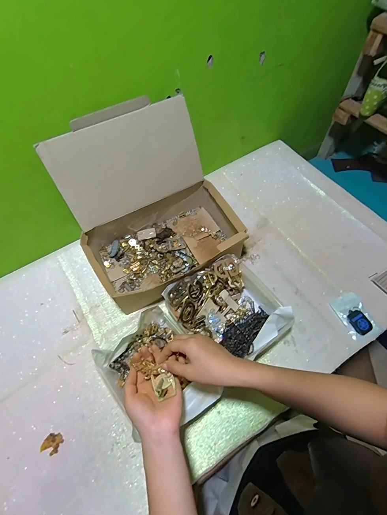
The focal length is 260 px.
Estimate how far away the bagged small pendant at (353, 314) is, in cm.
56.6
